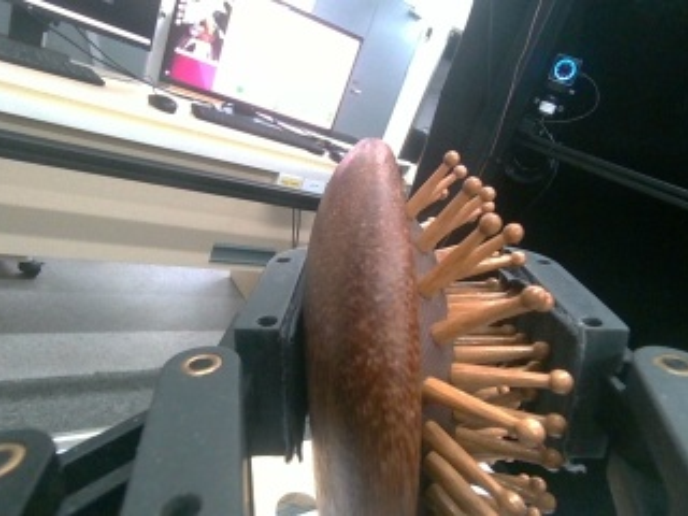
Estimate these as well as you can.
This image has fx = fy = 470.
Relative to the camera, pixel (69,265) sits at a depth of 179 centimetres.
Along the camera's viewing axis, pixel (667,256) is 106 centimetres out.
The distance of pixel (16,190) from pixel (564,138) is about 142 centimetres.
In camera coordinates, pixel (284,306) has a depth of 9 centimetres.
